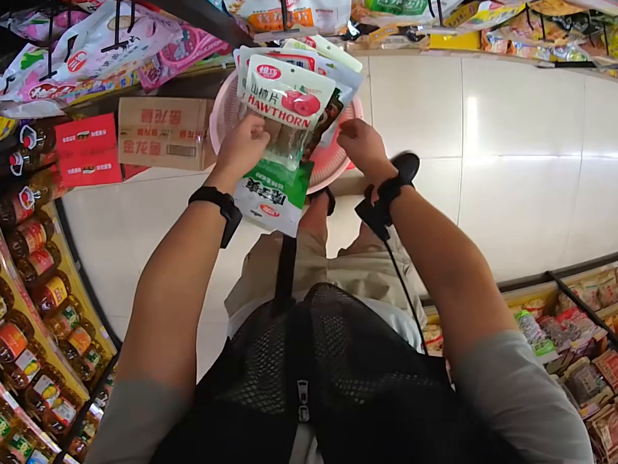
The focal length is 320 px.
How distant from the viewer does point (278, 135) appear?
2.077ft

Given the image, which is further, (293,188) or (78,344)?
(78,344)

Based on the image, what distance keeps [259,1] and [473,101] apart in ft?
3.89

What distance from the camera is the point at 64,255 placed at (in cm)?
128.8

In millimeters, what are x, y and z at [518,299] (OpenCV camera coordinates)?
(1173, 408, 1472)

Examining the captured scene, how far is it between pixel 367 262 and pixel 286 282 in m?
0.20

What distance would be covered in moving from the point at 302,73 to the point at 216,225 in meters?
0.32

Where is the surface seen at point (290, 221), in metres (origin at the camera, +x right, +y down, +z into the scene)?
(-0.036, -0.021, 0.619)

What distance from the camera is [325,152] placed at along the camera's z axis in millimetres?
759

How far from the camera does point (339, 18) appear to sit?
0.57 meters

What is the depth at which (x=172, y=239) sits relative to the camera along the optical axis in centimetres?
36.0

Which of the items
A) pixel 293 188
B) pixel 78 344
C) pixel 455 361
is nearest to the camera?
pixel 455 361

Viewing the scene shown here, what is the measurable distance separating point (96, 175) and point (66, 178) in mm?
172

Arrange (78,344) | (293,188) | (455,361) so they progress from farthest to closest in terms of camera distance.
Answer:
(78,344) → (293,188) → (455,361)

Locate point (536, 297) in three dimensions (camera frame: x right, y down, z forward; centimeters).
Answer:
(132.1, 41.6, 147.1)

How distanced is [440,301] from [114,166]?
118.2 centimetres

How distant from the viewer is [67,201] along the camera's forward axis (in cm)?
133.1

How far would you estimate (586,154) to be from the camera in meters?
1.23

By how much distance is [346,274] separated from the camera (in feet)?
2.08

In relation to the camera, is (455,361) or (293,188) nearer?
(455,361)

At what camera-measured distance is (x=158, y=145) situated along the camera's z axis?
0.94 meters

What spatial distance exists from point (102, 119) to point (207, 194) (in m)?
0.91
